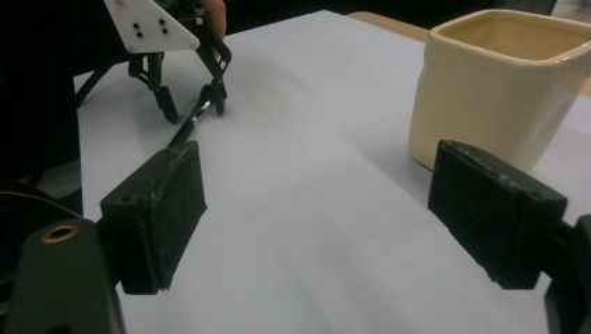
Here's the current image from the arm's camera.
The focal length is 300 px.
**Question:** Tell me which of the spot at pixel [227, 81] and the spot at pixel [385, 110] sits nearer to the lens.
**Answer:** the spot at pixel [385, 110]

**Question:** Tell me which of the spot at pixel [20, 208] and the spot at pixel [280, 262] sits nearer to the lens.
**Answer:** the spot at pixel [280, 262]

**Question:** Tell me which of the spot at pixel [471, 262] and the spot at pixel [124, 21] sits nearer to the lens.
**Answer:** the spot at pixel [471, 262]

